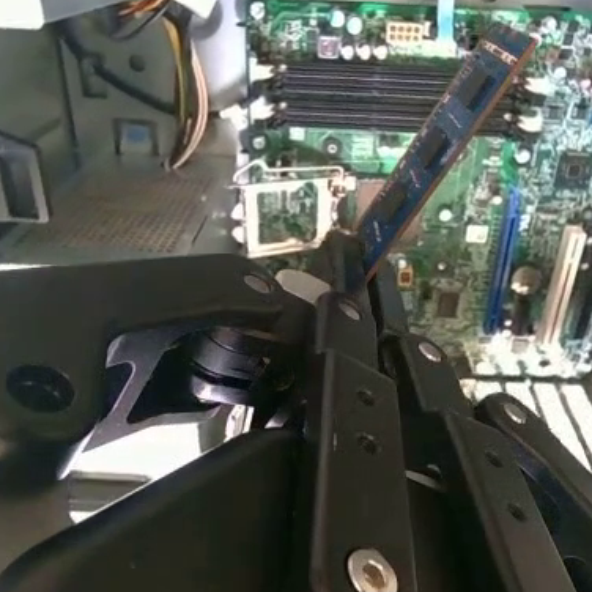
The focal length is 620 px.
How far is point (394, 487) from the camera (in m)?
0.076
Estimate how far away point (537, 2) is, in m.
0.337
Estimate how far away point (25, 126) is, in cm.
30.2
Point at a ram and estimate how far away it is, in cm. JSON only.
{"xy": [452, 118], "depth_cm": 13.5}
